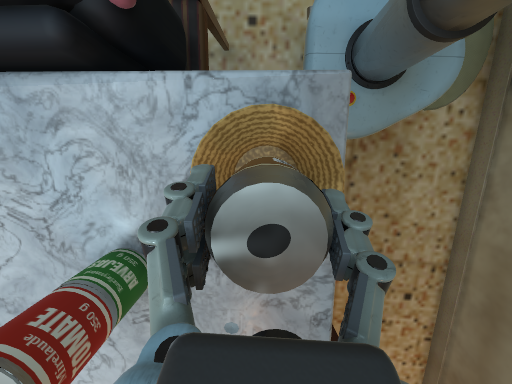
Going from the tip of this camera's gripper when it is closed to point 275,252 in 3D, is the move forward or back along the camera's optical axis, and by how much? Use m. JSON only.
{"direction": "back", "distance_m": 0.039}

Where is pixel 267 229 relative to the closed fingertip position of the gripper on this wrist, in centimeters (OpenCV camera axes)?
(-0.2, 1.0, -4.1)

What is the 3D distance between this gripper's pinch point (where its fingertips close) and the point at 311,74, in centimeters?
20.1

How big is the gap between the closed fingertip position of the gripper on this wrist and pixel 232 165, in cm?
14.9

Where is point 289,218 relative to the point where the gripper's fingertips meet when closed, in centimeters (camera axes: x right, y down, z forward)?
(0.7, 0.5, -4.2)

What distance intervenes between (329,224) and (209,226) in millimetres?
56

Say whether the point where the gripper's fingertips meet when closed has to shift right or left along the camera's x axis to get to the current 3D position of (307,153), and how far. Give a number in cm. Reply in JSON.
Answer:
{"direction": "right", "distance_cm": 5.0}

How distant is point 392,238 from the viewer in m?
1.08

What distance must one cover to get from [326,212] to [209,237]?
5.6 cm

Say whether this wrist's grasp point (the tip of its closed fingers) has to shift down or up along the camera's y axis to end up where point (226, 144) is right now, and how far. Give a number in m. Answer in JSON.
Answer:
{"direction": "up", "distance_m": 0.059}

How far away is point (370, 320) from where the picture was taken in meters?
0.07

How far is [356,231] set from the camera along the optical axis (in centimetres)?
11.2

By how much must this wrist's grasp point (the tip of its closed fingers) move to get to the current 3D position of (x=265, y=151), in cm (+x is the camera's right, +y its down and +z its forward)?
(0.4, -5.7, 14.0)

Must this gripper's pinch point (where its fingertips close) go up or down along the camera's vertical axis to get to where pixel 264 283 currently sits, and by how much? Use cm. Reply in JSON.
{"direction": "down", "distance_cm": 3.6}

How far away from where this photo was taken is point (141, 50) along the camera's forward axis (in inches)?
14.19

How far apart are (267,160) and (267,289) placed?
0.255ft

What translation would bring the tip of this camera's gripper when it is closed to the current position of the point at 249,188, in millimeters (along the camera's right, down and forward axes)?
(-10, -9, -44)

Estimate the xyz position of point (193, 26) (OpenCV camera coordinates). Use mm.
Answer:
(-144, -381, 534)

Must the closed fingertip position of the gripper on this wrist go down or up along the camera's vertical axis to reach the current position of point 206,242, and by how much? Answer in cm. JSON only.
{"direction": "down", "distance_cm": 1.9}

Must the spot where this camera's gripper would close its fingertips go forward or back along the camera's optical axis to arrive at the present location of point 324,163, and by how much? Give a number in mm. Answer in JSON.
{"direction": "forward", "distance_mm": 101}
